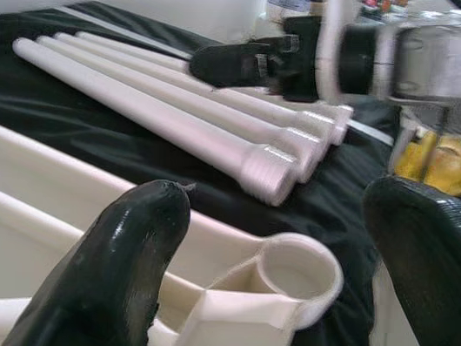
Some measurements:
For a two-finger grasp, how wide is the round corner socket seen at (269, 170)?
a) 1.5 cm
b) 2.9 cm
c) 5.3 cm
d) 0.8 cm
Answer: c
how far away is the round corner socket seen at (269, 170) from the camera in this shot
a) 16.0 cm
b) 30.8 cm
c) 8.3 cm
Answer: b
